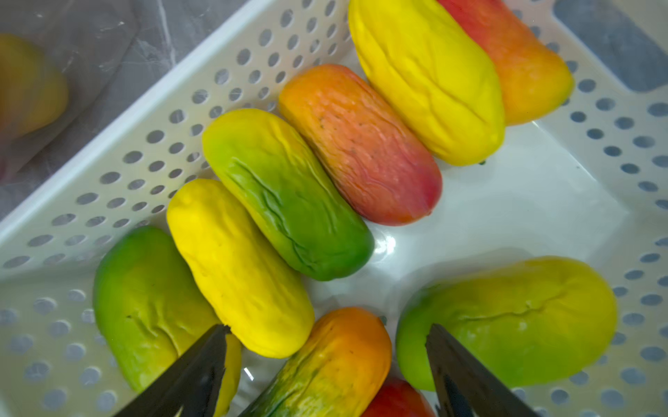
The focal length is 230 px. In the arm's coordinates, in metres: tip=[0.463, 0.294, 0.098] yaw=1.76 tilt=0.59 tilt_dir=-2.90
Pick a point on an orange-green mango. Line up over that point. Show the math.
Orange-green mango: at (336, 357)
Where the gripper would land: (331, 292)
Offset right in the image ~ 0.003 m
Offset up in the image ~ -0.023 m
Image right, in the arm's axes = (cos(yaw), sin(yaw)) = (cos(1.76), sin(1.76)) = (-0.188, 0.982)
Image up, in the arm's axes = (-sin(yaw), cos(yaw)) = (-0.982, -0.188)
Move = offset right * image right + offset up * image up = 0.003 * (-0.188, 0.982) + (-0.023) * (-0.982, -0.188) = (0.022, 0.007) m
Goal = tip + move = (0.463, 0.294) + (0.022, 0.007) = (0.485, 0.301) m
Distance to move = sqrt(0.022**2 + 0.007**2) = 0.023 m
Already lined up (within 0.02 m)? 0.023 >= 0.02, so no
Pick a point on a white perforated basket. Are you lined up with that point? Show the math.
White perforated basket: at (108, 188)
Where the gripper would land: (331, 292)
Offset right in the image ~ -0.117 m
Offset up in the image ~ 0.059 m
Image right, in the arm's axes = (cos(yaw), sin(yaw)) = (cos(1.76), sin(1.76)) = (-0.188, 0.982)
Image up, in the arm's axes = (-sin(yaw), cos(yaw)) = (-0.982, -0.188)
Move = offset right * image right + offset up * image up = -0.117 * (-0.188, 0.982) + 0.059 * (-0.982, -0.188) = (-0.036, -0.126) m
Goal = tip + move = (0.463, 0.294) + (-0.036, -0.126) = (0.427, 0.168) m
Distance to move = sqrt((-0.036)**2 + (-0.126)**2) = 0.131 m
Lined up (within 0.02 m)? 0.131 >= 0.02, so no
